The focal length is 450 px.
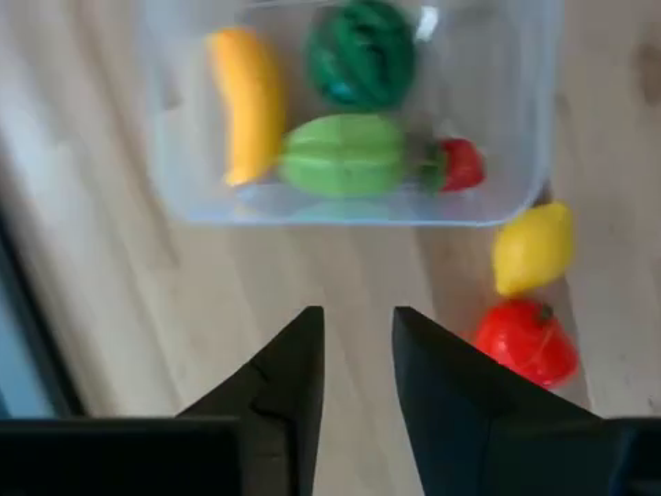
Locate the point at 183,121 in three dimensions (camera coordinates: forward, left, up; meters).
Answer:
(0.316, 0.104, 0.090)

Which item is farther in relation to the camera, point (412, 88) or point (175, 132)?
point (175, 132)

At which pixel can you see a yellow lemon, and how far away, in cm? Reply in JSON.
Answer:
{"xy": [532, 245], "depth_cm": 24.9}

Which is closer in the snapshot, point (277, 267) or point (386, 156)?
point (386, 156)

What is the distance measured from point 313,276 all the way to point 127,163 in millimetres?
163

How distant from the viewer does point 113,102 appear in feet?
1.060

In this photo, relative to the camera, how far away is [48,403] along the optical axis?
1.289ft

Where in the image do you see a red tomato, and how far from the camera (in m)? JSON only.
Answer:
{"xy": [525, 339], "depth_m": 0.259}

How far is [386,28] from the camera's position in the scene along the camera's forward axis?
0.228 metres

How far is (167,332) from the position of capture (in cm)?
35.8

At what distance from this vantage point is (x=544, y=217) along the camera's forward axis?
0.821ft

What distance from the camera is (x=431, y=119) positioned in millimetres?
283

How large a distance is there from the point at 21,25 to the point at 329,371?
34.3cm

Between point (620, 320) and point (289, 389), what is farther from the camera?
point (620, 320)

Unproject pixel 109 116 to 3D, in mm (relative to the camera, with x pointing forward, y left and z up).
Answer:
(326, 163, 97)

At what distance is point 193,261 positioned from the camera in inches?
13.34

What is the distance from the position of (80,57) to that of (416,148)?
251mm

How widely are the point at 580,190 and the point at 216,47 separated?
0.239 meters

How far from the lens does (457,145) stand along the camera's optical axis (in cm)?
25.6

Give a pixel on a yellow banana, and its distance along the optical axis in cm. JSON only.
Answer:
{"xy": [247, 99], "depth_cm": 26.8}

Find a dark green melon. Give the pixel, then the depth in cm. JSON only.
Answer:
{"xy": [360, 54], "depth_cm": 23.2}
